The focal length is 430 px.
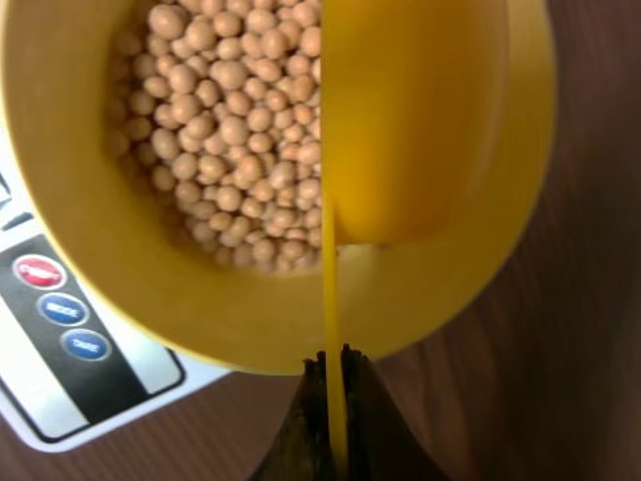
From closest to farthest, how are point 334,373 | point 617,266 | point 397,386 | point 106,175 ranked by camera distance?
point 334,373 → point 106,175 → point 397,386 → point 617,266

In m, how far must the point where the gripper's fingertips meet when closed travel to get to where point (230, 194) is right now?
0.065

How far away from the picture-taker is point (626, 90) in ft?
0.716

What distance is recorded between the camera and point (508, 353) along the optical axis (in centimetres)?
22.7

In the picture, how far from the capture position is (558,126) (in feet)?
0.689

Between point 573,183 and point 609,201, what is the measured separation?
28mm

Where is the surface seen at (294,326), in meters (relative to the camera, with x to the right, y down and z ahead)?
(-0.007, 0.024, 0.121)

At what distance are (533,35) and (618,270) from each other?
18.9 cm

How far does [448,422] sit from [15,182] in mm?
216

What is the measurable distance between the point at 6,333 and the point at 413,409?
0.577 ft

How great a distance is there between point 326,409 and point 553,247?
196mm

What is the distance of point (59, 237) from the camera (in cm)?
8.5

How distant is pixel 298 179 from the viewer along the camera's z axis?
135mm

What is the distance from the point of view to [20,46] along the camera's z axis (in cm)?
8.0

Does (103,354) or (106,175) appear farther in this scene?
(103,354)

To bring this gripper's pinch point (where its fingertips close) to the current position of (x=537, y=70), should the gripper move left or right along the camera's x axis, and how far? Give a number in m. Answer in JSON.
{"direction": "right", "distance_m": 0.053}

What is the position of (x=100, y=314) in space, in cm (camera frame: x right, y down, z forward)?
(-7.5, 2.5, 14.8)

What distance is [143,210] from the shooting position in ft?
0.401

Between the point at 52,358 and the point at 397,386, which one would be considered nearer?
the point at 52,358

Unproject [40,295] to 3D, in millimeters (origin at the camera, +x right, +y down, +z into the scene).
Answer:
(-92, 18, 143)

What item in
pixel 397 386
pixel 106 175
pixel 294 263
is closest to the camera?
pixel 106 175

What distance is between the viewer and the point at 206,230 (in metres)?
0.130

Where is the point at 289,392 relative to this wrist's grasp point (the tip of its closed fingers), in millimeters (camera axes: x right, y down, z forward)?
(-15, 34, 100)

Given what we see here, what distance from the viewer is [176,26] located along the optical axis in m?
0.121

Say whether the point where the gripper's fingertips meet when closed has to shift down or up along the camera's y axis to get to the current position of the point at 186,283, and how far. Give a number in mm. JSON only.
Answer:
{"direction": "up", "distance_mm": 23}

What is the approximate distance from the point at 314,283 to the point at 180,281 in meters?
0.040
